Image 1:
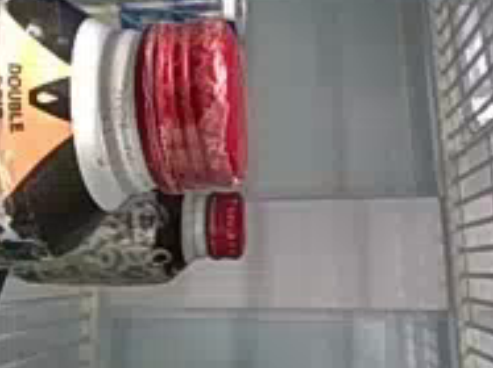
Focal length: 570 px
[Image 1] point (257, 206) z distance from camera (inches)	18.0
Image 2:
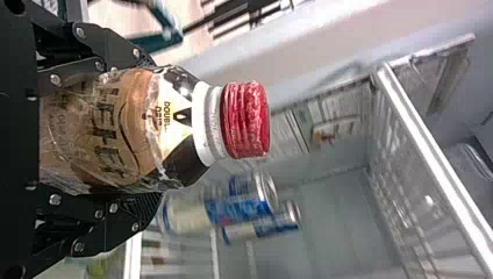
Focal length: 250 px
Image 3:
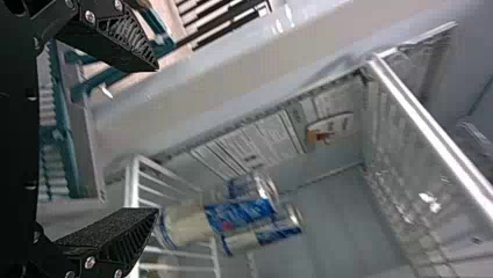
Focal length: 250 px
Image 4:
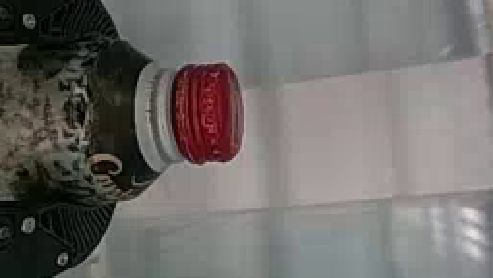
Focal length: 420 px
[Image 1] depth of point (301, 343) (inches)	17.9
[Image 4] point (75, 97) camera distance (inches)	5.7
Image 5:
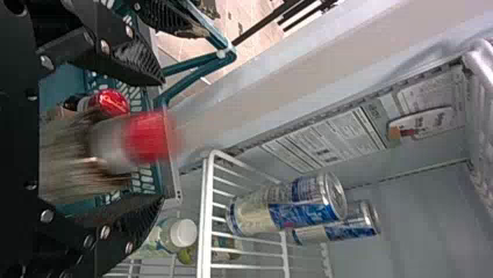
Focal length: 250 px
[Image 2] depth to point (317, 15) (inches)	9.1
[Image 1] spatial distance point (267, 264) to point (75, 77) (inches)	13.9
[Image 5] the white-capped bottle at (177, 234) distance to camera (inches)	14.5
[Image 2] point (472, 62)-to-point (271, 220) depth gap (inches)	4.1
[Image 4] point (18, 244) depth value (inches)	4.9
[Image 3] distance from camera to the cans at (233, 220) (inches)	10.0
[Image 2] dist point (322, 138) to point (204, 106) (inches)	11.8
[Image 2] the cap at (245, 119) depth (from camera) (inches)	4.3
